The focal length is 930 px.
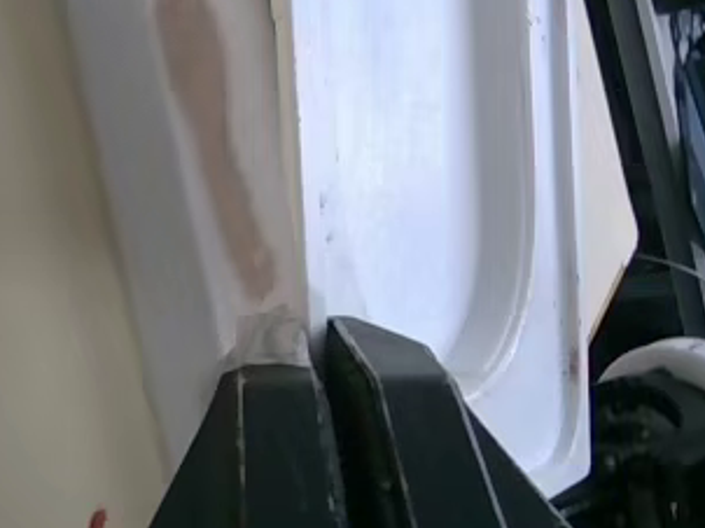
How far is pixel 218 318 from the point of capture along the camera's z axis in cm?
19.4

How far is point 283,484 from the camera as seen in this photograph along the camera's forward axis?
0.215ft

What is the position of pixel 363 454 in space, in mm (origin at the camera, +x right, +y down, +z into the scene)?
(1, 15, 73)

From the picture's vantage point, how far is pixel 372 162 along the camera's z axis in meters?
0.137

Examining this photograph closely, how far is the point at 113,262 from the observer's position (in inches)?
7.29

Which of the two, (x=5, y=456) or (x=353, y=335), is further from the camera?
(x=5, y=456)

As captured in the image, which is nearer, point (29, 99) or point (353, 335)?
point (353, 335)

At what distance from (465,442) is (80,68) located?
139 millimetres

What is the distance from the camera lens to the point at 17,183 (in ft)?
0.546

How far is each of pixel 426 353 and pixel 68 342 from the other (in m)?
0.108

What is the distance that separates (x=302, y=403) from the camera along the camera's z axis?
73mm

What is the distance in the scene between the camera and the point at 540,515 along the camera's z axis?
0.067 meters

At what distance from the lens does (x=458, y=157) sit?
6.24 inches

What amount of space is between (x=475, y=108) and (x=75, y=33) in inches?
3.20

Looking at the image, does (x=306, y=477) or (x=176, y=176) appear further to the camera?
(x=176, y=176)

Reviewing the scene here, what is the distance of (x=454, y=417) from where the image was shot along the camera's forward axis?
73 millimetres

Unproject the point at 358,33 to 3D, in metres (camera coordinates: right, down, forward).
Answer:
(0.001, -0.033, 0.136)

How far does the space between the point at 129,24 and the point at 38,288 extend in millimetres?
56

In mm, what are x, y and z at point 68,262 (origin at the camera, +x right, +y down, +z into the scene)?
(-55, 0, 175)
